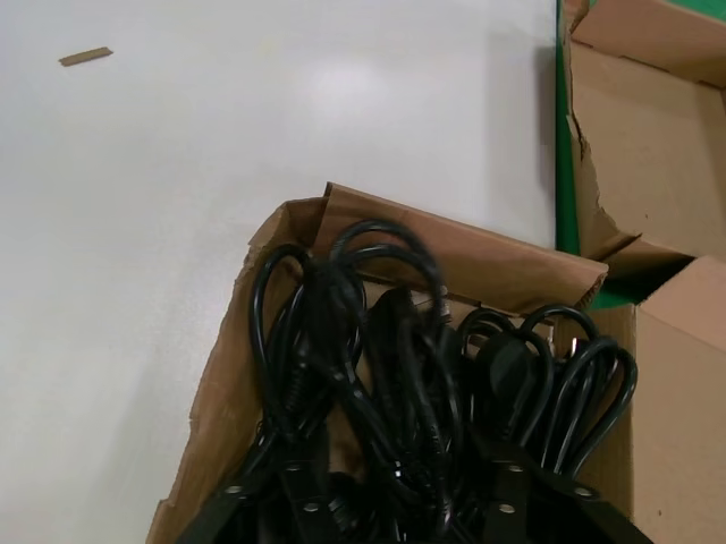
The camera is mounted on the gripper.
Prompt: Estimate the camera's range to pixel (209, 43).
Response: 334mm.

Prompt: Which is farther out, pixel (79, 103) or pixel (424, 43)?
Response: Pixel (424, 43).

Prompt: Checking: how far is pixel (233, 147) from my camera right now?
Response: 306mm.

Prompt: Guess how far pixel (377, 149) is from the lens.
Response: 330mm.

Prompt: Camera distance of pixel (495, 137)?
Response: 357mm.

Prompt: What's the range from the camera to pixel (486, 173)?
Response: 342mm.

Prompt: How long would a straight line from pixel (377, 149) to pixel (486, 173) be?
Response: 86mm.

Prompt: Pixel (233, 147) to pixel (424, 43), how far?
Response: 196mm.

